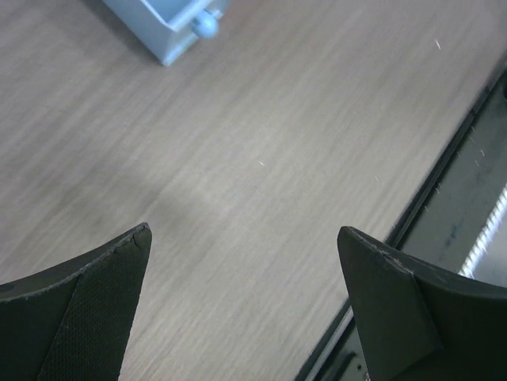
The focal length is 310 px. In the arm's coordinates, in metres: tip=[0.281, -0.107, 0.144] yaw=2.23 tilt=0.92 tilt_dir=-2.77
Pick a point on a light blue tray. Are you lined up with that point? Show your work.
Light blue tray: at (161, 33)
Going straight down, the gripper lands at: (194, 212)
Error right in the picture ≈ -0.034 m
Error up in the picture ≈ 0.123 m
Picture right, in the arm's axes = (cos(yaw), sin(yaw)) = (cos(2.23), sin(2.23)) = (-0.612, 0.790)
Picture up, in the arm's axes = (-sin(yaw), cos(yaw)) = (-0.790, -0.612)
Move = error right × picture right + error up × picture up = -0.034 × (-0.612, 0.790) + 0.123 × (-0.790, -0.612) = (-0.076, -0.102) m
Target = tip + move = (0.281, -0.107) + (-0.076, -0.102) = (0.205, -0.209) m
Distance to move = √((-0.076)² + (-0.102)²) = 0.127 m
Lined up (within 0.02 m)? 0.127 ≥ 0.02, so no
